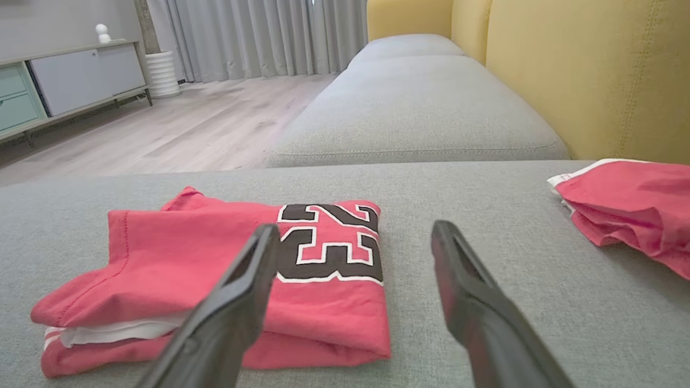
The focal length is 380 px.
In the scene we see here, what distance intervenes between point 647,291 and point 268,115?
90.10 inches

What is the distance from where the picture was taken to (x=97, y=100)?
246.3 centimetres

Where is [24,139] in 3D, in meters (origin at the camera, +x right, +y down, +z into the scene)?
(-2.005, -0.341, 2.323)

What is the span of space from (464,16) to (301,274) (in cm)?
208.0

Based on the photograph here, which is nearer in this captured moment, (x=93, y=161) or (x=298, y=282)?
(x=298, y=282)

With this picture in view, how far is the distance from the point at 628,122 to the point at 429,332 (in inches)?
20.59

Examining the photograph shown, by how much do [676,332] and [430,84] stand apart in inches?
32.27

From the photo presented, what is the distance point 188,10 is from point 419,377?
4.27 meters

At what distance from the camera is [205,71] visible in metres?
3.92

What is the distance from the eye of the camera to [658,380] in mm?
185

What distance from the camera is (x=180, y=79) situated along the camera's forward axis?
13.115 feet

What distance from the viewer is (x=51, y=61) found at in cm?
211.1

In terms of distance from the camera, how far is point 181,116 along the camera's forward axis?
2.57 m

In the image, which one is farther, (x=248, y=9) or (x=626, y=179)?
(x=248, y=9)

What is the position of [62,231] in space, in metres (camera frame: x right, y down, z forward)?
(-0.287, 0.038, 0.376)

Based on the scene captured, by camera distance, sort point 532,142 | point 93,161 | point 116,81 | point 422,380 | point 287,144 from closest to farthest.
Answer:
point 422,380, point 532,142, point 287,144, point 93,161, point 116,81

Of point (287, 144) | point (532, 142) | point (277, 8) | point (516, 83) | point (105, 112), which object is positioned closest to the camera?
point (532, 142)

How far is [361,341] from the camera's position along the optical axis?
197 millimetres

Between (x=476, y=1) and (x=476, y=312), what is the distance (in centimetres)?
187.4

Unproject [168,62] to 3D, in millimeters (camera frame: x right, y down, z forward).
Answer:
(-1500, -1122, 3213)

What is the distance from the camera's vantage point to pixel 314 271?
23.3 centimetres

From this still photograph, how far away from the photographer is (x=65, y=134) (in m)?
2.41

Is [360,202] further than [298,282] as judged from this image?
Yes
